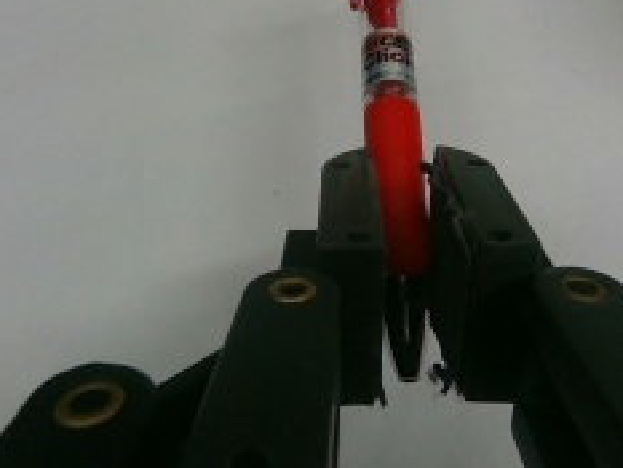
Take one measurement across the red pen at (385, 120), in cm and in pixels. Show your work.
True size ≈ 1.0 cm
Edge pixels: (365, 123), (418, 117)
Apparent size = √((418 - 365)² + (123 - 117)²) = 53 px
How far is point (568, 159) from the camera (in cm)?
18.7
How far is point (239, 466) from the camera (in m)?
0.050
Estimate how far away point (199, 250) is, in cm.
17.2
